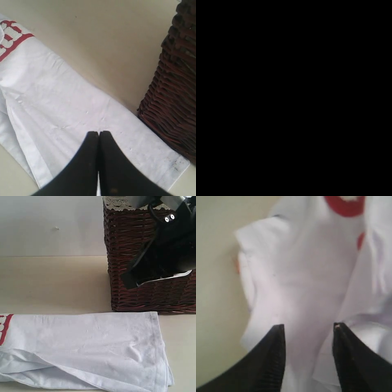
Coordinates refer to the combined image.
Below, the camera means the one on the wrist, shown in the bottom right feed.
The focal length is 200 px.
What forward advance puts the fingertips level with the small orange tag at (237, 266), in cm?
It's 13.4 cm.

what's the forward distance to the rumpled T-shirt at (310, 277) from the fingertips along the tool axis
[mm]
About 90 mm along the axis.

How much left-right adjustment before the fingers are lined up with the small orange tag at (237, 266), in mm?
Looks like 84 mm left.

